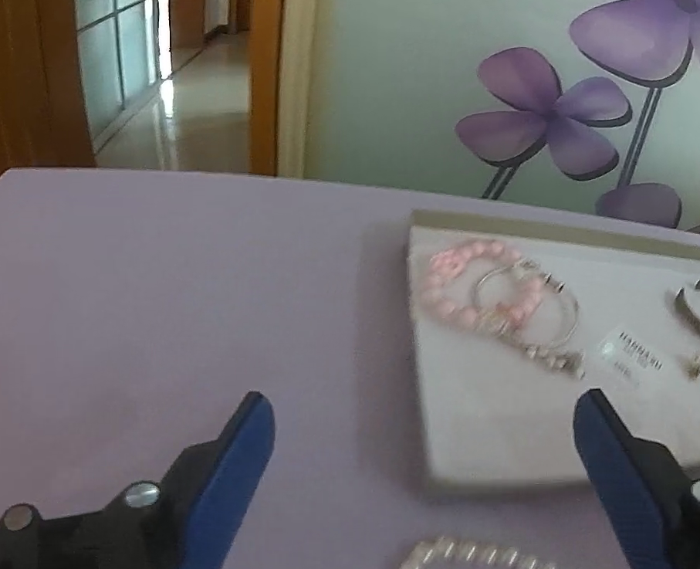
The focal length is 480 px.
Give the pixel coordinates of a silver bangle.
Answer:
[550,308]

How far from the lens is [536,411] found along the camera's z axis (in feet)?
0.761

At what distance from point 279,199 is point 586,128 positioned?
0.545 m

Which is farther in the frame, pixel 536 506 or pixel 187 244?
pixel 187 244

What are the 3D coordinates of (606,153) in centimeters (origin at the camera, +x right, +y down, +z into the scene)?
(41.4, -21.8, 67.4)

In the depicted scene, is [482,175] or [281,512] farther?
[482,175]

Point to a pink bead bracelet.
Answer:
(454, 277)

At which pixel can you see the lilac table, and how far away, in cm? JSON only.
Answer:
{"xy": [120, 315], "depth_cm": 26.3}

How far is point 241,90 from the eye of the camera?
250.3 centimetres

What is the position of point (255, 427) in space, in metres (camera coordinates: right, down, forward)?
(-0.023, 0.033, 0.107)

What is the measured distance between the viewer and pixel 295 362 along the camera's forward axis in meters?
0.249

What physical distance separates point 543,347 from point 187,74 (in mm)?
3001

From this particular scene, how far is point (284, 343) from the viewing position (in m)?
0.258

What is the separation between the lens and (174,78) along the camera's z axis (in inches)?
103.39

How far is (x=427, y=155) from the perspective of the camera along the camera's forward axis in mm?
715

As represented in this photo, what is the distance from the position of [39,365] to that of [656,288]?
42.5cm

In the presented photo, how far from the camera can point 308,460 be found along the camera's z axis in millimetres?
209

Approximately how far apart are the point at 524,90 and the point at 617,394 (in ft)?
1.742

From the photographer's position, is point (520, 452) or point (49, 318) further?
point (49, 318)

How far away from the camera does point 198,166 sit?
189.7 cm
